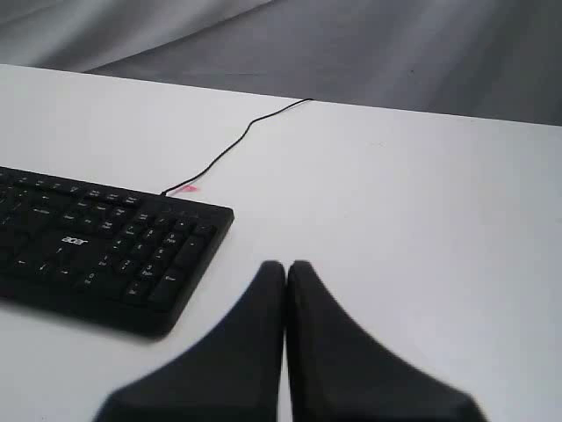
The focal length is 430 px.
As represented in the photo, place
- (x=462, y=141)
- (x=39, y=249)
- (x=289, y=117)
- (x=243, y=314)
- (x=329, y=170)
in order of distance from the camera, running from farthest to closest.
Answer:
(x=289, y=117) > (x=462, y=141) > (x=329, y=170) > (x=39, y=249) > (x=243, y=314)

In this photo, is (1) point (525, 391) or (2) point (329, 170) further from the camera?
(2) point (329, 170)

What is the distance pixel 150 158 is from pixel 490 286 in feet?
1.221

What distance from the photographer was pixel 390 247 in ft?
1.267

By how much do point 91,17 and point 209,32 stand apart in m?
0.342

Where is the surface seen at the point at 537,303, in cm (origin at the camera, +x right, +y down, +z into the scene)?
(19.9, 8.6, 33.9)

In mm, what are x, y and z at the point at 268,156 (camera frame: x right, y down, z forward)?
(-15, -44, 516)

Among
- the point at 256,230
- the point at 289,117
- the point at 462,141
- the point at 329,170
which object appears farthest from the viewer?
the point at 289,117

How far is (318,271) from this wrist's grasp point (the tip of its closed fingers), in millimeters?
241

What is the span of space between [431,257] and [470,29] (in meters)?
0.906

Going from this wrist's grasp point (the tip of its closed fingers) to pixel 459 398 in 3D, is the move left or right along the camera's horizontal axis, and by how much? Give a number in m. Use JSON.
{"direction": "right", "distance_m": 0.021}

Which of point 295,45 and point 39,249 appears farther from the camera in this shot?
point 295,45

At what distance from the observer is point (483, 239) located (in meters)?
0.401

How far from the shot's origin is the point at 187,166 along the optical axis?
49.1 cm

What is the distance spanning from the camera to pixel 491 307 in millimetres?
333

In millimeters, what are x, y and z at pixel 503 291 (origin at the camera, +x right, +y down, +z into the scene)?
(177, 78, 348)

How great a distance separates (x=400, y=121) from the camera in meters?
0.612

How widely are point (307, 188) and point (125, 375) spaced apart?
25.4cm

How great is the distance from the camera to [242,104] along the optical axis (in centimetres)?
64.7

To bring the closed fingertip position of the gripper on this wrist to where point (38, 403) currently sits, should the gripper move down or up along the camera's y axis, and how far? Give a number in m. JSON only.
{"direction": "down", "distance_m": 0.090}

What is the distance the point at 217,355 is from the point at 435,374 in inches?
10.21

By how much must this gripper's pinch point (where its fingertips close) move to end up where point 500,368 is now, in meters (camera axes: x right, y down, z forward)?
(0.144, 0.083, 0.169)

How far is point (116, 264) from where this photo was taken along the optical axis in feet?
1.068

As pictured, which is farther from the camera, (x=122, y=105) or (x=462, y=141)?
(x=122, y=105)

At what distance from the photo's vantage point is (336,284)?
13.64 inches

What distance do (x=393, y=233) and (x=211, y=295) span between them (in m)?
0.178

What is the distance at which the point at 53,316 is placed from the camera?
309 mm
